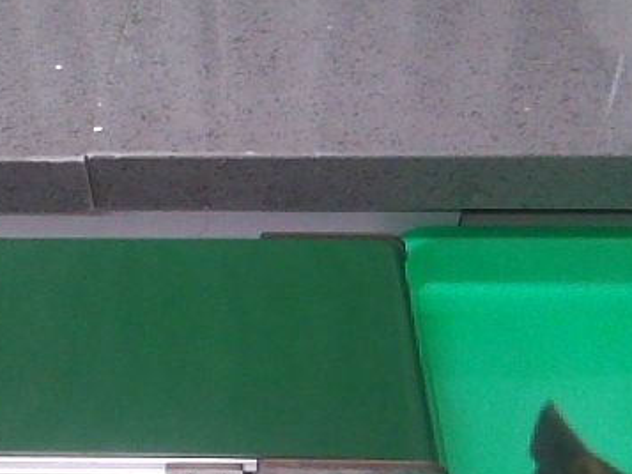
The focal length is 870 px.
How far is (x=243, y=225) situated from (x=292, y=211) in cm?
3.2

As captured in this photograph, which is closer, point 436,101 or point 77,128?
point 77,128

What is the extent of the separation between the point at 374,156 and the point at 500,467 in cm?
18.2

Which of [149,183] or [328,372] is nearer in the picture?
[328,372]

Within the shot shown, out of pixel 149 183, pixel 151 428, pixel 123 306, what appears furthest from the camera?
pixel 149 183

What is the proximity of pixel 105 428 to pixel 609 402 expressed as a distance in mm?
277

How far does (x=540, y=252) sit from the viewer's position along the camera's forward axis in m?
0.55

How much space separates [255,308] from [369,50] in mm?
242

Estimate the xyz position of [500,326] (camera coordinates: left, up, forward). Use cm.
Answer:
(-10.9, -5.4, 53.5)

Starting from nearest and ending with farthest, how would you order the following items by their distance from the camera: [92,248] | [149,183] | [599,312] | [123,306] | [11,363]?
[11,363] → [123,306] → [92,248] → [149,183] → [599,312]

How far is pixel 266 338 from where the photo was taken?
42.3 centimetres

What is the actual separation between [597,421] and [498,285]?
4.29 inches

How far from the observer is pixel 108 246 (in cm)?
46.8

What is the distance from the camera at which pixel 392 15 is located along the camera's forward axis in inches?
25.67

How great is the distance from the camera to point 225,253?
1.535ft

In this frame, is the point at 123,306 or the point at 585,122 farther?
the point at 585,122

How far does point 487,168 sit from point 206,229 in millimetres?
169

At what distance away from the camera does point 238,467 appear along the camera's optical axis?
0.37 metres

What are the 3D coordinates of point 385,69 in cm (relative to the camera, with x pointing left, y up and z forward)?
(-4.4, 10.9, 58.6)

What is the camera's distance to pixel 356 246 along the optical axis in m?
0.48

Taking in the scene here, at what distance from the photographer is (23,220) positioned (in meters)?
0.52

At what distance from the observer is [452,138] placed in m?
0.52

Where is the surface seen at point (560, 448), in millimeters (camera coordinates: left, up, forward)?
(-30, -26, 111)
